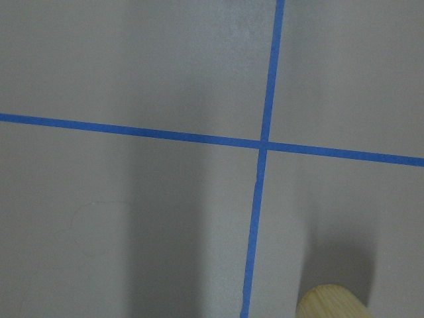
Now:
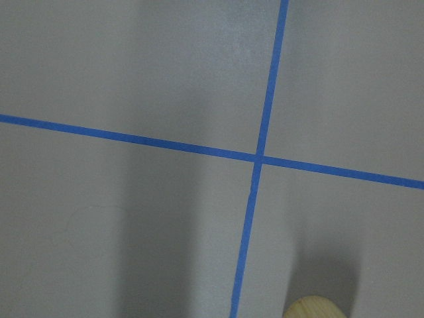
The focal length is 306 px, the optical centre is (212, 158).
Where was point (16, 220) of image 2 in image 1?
[19, 220]
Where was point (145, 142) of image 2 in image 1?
[145, 134]
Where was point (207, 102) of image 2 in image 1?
[207, 88]
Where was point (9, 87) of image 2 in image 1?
[3, 85]
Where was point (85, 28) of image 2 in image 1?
[77, 19]
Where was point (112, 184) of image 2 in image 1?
[113, 179]
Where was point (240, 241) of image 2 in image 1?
[249, 231]
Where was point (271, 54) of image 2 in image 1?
[271, 34]
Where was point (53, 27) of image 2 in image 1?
[43, 20]
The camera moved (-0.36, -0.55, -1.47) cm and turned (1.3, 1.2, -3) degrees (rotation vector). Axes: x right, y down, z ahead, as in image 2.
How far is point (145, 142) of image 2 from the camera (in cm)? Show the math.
Match in image 1: (145, 134)
Lens distortion: small
With the camera's turn undone = (145, 134) rotated by (-1.3, -1.2, 3) degrees = (140, 137)
Parallax in x = 140 − 145 = -5 px, too small to triangulate
Estimated depth ≈ 39.2 cm
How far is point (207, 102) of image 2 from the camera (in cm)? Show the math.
Match in image 1: (207, 88)
Lens distortion: small
With the camera's turn undone = (207, 88) rotated by (-1.3, -1.2, 3) degrees = (204, 95)
Parallax in y = 95 − 102 = -7 px, too small to triangulate
Estimated depth ≈ 39.1 cm
